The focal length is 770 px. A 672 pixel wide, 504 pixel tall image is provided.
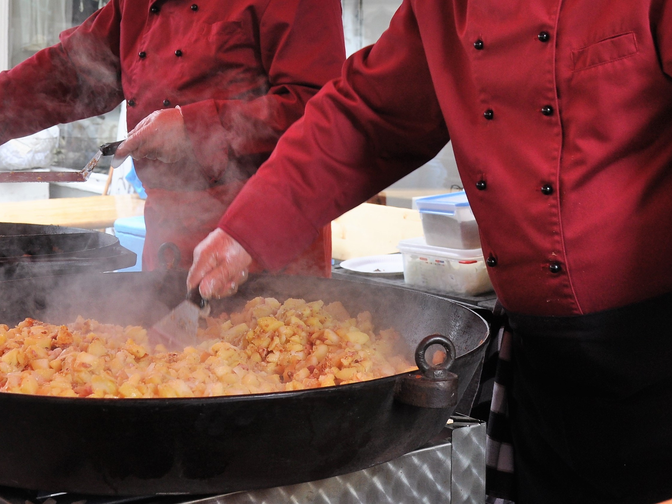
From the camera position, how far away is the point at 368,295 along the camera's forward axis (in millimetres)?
1356

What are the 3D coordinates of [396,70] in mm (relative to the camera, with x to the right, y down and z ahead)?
(105, -316, 1350)

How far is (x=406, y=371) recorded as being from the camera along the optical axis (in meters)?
1.06

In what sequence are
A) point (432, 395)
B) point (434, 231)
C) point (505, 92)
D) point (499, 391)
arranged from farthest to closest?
point (434, 231) → point (499, 391) → point (505, 92) → point (432, 395)

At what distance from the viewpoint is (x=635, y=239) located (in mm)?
1091

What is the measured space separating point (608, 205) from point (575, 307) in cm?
16

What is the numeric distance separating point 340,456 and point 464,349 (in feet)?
1.21

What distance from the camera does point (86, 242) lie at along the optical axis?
1.67m

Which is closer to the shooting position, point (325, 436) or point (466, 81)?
point (325, 436)

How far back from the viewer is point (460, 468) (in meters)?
0.99

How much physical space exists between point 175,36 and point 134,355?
3.21 feet

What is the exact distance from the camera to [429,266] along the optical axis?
2.45 m

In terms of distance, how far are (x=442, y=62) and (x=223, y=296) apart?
517 mm

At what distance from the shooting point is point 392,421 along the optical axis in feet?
2.58

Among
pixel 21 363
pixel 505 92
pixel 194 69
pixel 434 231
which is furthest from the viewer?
pixel 434 231

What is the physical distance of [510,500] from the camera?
151 cm

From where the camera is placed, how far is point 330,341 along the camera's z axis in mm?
1133

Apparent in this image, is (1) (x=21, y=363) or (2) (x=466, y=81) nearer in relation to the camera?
(1) (x=21, y=363)

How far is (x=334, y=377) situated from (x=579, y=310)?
0.40m

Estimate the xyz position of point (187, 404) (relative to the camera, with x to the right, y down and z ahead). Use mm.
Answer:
(-131, 134, 670)

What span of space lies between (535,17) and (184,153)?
2.76ft

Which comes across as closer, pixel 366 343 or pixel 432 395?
pixel 432 395

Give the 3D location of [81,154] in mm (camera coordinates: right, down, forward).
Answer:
(-2618, -1007, 7800)
